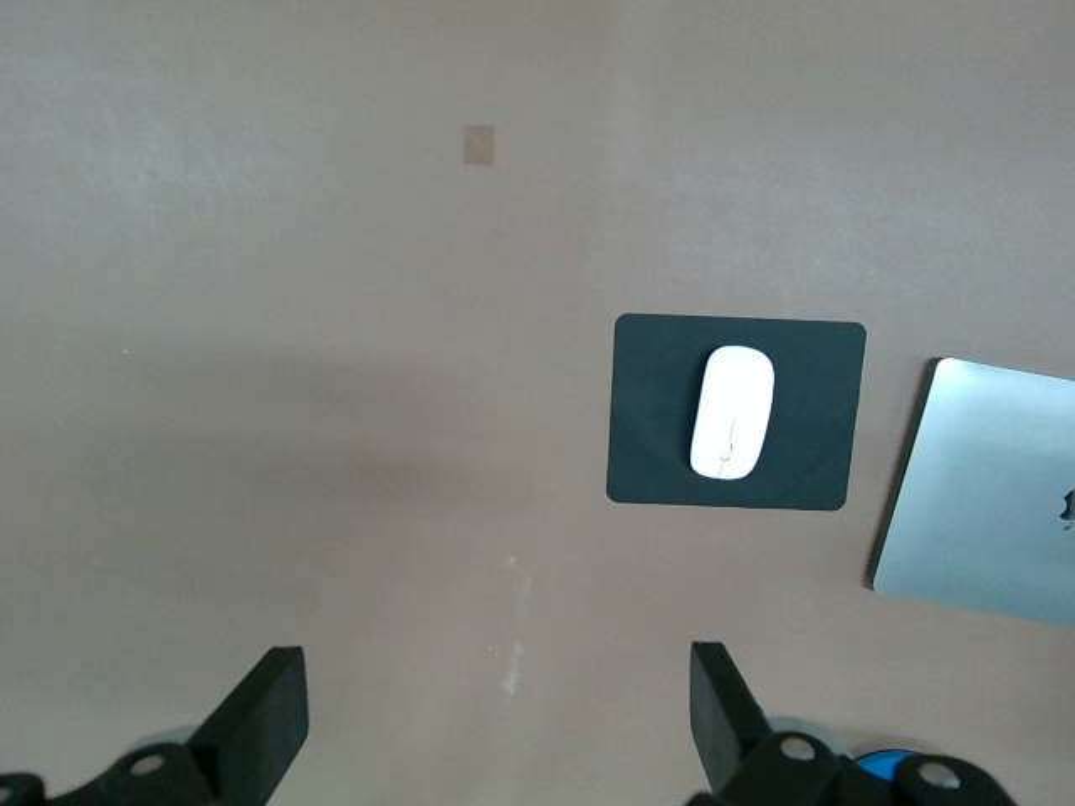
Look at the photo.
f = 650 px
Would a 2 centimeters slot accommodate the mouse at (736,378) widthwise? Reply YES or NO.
NO

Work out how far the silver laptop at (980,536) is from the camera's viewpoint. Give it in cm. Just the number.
56.4

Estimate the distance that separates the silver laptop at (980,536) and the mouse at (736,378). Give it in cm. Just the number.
26.3

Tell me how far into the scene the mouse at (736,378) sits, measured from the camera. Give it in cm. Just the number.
53.6

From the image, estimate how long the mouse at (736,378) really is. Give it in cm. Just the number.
11.3

